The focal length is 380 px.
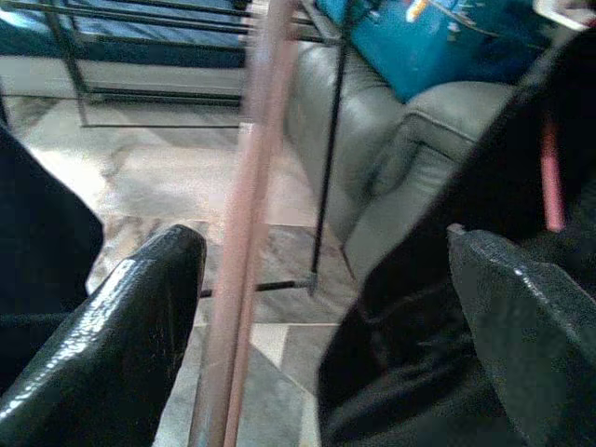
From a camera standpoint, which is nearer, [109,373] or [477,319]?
[109,373]

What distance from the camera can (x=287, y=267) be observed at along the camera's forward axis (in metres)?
0.991

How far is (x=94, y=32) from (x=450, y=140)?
0.998m

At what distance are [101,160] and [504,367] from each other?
1.175 m

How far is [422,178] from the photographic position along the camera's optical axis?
2.334 ft

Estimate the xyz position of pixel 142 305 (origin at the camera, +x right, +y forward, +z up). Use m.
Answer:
(-0.027, 0.064, -0.015)

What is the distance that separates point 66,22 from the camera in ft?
3.270

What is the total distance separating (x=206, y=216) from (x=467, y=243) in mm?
979

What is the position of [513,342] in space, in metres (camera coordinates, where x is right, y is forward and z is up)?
(0.041, 0.072, -0.024)

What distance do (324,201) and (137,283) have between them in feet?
2.706

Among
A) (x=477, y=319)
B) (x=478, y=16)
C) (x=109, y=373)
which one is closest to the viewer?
(x=109, y=373)

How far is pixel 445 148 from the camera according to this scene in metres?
0.643

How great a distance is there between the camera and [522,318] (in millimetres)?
69

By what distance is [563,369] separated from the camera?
2.40 inches

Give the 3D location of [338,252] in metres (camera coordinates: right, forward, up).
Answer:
(0.110, 1.030, -0.095)

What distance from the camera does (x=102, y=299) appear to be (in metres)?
0.064

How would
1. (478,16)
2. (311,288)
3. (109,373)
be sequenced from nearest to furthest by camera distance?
(109,373) < (478,16) < (311,288)

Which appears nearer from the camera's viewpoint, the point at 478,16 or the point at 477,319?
the point at 477,319

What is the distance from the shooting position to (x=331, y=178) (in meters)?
0.897

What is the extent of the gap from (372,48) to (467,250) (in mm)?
870

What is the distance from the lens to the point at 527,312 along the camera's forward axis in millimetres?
68

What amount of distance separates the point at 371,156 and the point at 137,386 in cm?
76.3

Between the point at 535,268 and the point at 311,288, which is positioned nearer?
the point at 535,268
